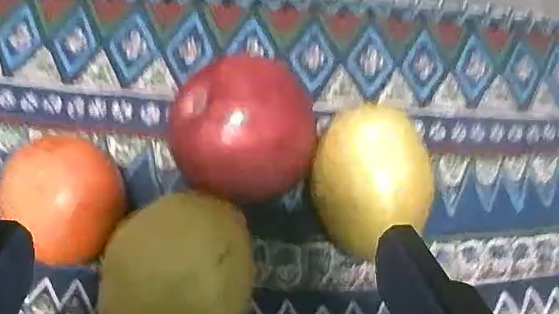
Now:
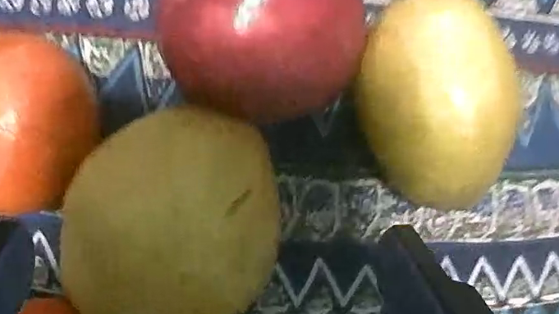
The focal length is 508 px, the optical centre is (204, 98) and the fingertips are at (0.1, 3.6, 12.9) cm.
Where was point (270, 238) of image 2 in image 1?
[248, 284]
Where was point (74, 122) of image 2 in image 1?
[109, 201]
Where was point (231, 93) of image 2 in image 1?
[220, 182]
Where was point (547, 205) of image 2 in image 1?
[470, 260]
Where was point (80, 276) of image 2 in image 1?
[112, 310]
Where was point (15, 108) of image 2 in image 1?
[67, 191]
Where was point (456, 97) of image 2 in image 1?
[380, 185]
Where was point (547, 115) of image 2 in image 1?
[471, 190]
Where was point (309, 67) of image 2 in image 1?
[274, 166]
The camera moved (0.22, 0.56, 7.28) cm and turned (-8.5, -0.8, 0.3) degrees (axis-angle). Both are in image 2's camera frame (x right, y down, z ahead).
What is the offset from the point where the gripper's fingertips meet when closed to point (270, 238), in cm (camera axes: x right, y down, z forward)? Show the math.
Match in image 1: (248, 284)
Lens distortion: too large to triangulate
Estimated depth ≈ 14.1 cm
Right of the camera = (x − centre x) × depth ÷ focal length = (270 − 204) × 14.1 ÷ 508 = 1.8 cm
Down from the camera = (y − centre y) × depth ÷ focal length = (238 − 98) × 14.1 ÷ 508 = 3.9 cm
From the fingertips = (right, down, depth) − fingertips = (1.8, 3.9, 14.1) − (0.1, 3.6, 12.9) = (1.7, 0.3, 1.2) cm
Between the fingers? maybe
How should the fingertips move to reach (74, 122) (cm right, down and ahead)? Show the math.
Match in image 1: (109, 201)
Lens distortion: small
Without the rotation = (109, 201) rotated by (8.5, 0.8, -0.3) degrees = (118, 125)
Disparity in x = 118 − 74 = 44 px
Pixels from centre = 118 − 204 = -86 px
Depth = (focal length × move right − pixels from centre × move ahead) ÷ disparity = (508 × 0.22 − (-86) × 7.28) ÷ 44 = (111.76 − (-626.08)) ÷ 44 = 737.84 ÷ 44 = 16.8 cm
Right of the camera = (x − centre x) × depth ÷ focal length = (74 − 204) × 16.8 ÷ 508 = -4.3 cm
Down from the camera = (y − centre y) × depth ÷ focal length = (122 − 98) × 16.8 ÷ 508 = 0.8 cm
From the fingertips = (right, down, depth) − fingertips = (-4.3, 0.8, 16.8) − (0.1, 3.6, 12.9) = (-4.4, -2.8, 3.9) cm
Between the fingers? no
